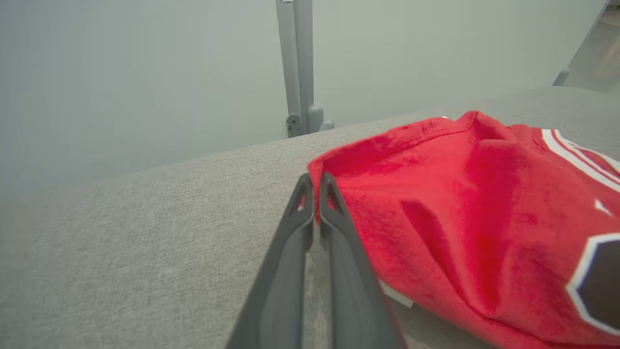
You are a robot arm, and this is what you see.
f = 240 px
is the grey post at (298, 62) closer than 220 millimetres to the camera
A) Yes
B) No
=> B
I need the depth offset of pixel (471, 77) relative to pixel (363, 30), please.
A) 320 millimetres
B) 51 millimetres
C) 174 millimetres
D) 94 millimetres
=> C
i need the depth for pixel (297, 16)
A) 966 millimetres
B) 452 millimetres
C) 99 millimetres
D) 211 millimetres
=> B
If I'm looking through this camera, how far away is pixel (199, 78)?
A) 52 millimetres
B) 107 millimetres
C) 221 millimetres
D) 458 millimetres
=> D
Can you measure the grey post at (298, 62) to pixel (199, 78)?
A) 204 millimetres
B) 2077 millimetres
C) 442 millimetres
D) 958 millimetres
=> A
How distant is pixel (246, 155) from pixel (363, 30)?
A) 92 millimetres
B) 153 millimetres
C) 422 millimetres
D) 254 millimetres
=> C
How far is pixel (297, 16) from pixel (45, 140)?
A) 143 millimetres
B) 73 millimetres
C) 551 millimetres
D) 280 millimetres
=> C
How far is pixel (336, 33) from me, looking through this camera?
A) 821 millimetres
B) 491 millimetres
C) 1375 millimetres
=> B
